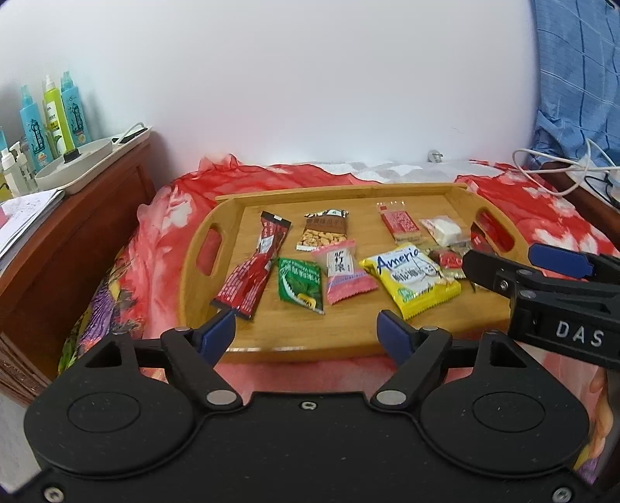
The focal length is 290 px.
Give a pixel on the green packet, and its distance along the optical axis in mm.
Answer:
(302, 284), 253 mm

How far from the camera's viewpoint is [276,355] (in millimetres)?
208

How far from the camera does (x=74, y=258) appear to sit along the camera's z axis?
302mm

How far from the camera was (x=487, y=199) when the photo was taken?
39.6 centimetres

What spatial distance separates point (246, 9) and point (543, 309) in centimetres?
63.7

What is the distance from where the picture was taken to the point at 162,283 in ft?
1.001

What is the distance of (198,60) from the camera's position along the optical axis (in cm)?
48.2

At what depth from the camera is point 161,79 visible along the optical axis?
49.5 centimetres

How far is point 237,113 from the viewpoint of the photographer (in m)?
0.562

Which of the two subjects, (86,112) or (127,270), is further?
(86,112)

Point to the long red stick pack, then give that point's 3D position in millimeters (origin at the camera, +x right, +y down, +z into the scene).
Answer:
(253,267), at (-53, 22, 279)

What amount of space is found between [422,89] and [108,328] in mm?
705

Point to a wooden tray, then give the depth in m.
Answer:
(387, 201), 0.397 m

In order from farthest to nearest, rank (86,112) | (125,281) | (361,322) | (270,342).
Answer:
(86,112) → (125,281) → (361,322) → (270,342)

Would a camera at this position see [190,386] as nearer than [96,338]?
Yes

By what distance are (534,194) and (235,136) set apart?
0.653 metres

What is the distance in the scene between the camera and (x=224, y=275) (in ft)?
0.972

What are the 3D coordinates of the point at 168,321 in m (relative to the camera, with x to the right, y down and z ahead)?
(-0.141, 0.077, 0.259)

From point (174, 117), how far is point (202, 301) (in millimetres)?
493

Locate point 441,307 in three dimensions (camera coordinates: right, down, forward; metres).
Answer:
(0.121, 0.057, 0.239)
